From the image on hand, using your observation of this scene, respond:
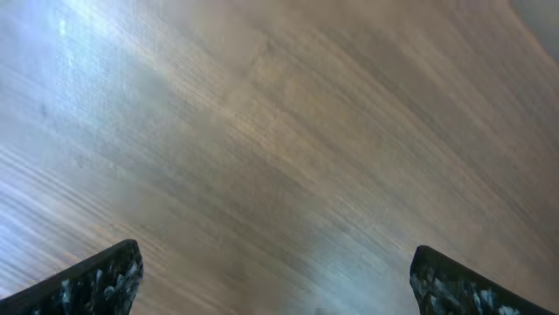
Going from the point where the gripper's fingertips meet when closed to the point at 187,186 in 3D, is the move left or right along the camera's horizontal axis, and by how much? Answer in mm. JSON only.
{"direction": "left", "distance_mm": 87}

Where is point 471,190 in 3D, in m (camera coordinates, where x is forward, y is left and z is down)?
(0.373, -0.254, 0.042)

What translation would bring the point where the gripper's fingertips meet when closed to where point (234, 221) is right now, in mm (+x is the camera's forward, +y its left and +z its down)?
(184, 44, 29)

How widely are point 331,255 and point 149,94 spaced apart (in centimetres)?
24.7

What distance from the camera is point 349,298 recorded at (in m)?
0.32

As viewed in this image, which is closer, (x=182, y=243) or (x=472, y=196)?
(x=182, y=243)

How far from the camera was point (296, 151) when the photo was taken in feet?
0.99

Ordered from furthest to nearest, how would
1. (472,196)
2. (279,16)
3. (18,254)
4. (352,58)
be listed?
(472,196)
(352,58)
(279,16)
(18,254)

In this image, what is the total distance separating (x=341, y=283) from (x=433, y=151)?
19.7 cm

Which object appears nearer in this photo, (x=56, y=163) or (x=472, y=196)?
(x=56, y=163)

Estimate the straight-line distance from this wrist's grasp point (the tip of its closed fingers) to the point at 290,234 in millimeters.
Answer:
207

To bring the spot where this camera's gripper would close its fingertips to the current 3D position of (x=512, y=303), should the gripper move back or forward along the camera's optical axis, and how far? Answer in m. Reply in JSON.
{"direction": "back", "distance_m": 0.036}

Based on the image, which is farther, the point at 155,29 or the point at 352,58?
the point at 352,58

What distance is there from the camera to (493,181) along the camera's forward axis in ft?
1.26

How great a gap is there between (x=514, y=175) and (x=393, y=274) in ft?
0.78

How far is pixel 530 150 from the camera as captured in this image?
0.41 meters

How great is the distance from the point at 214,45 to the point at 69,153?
16.1 centimetres

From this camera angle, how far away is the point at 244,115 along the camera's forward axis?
285 mm

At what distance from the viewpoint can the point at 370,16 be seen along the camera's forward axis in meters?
0.33

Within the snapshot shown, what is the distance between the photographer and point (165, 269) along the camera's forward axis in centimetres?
26.0

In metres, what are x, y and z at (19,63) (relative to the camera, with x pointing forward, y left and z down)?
(0.231, 0.214, -0.078)

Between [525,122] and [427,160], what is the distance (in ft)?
0.62

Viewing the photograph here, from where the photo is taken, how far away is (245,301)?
0.924 feet

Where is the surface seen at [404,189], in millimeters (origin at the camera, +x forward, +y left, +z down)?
(341, -151, 37)

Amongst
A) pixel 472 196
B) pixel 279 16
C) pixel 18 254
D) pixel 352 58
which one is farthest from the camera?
pixel 472 196

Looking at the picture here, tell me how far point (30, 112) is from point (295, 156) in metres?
0.24

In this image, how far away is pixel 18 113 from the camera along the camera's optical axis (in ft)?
0.75
